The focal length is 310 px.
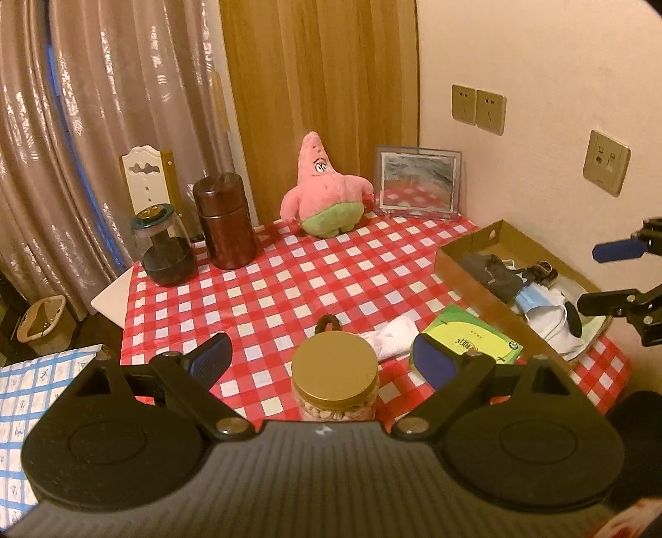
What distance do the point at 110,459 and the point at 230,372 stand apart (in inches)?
17.78

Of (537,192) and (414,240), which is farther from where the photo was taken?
(414,240)

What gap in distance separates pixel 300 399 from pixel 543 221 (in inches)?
22.38

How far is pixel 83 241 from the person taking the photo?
1359mm

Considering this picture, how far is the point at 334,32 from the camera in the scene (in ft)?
1.905

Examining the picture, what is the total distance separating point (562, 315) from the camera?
0.386 m

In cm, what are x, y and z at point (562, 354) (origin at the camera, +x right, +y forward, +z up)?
(38.2, 36.5, -14.7)

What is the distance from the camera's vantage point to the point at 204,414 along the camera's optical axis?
63 mm

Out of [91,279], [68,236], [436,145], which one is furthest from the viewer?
[91,279]

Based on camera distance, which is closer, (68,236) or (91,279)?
(68,236)

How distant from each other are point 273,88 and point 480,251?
0.594m

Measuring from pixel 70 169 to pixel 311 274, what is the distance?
1411 millimetres

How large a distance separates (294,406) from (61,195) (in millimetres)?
1612

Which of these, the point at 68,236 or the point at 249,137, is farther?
the point at 68,236

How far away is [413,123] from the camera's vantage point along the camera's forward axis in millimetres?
797

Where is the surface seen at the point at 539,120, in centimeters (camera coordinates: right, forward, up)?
(41.5, 43.5, 27.1)

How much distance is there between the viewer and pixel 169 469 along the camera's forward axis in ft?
0.140

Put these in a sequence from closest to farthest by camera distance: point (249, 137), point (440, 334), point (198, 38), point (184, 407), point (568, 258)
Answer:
point (184, 407) → point (440, 334) → point (568, 258) → point (249, 137) → point (198, 38)

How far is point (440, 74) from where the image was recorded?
0.643 meters

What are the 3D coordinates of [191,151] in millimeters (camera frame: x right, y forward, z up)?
(-642, 1354, 542)

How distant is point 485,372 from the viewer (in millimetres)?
80

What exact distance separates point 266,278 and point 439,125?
595 mm

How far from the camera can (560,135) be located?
403 millimetres
